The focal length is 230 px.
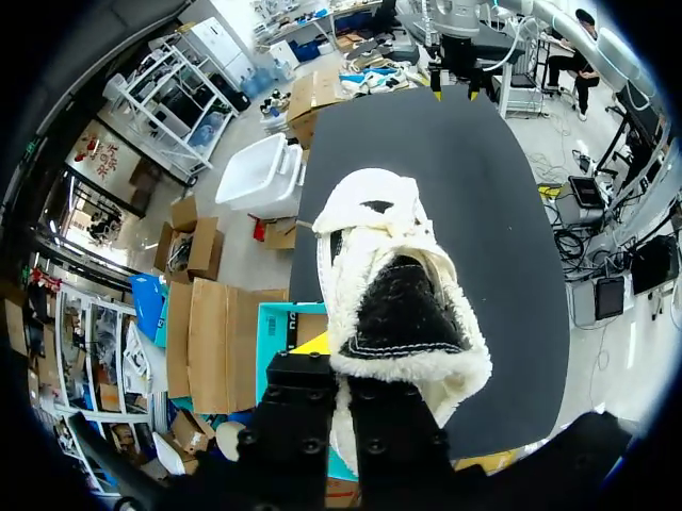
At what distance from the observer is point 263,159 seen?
1005 mm

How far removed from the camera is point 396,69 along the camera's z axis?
40.12 inches

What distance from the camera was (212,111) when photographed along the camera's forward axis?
8.034ft

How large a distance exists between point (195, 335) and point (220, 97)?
3.50 meters

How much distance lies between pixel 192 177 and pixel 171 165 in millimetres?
404

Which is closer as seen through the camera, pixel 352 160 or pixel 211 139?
pixel 352 160

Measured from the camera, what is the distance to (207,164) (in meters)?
2.44

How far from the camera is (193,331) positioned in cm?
55.3

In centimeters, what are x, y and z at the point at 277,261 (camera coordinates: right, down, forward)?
(-46.7, 7.8, 156.0)

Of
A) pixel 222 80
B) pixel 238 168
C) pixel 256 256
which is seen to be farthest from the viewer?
pixel 222 80

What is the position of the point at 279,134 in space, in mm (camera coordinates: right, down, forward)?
(-286, -522, 892)

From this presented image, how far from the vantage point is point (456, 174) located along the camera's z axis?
515 millimetres

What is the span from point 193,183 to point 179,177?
0.892ft

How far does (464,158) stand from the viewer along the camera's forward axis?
521 mm

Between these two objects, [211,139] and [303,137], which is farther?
[211,139]

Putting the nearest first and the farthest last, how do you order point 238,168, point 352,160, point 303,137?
point 352,160 → point 238,168 → point 303,137

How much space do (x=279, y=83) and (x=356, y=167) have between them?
11.425ft

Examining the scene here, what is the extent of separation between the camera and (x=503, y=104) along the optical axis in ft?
3.79

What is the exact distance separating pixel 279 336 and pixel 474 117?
2.781 feet

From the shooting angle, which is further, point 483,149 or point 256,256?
point 256,256

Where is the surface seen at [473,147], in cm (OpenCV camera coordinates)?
(37.4, -29.6, 51.9)

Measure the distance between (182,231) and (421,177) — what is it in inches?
84.77

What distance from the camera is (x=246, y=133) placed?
2480 millimetres
